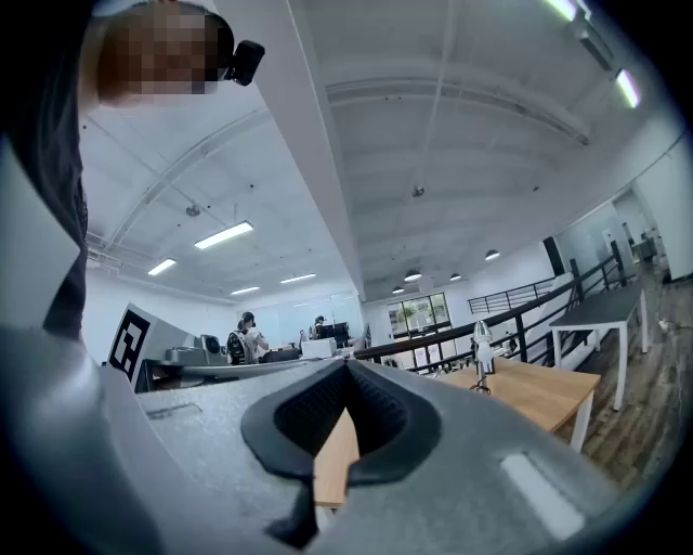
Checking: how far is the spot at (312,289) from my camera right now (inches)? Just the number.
243.6
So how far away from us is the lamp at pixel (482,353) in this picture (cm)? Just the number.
39.0
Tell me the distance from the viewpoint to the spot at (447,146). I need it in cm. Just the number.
212.0
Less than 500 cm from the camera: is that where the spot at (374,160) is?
yes
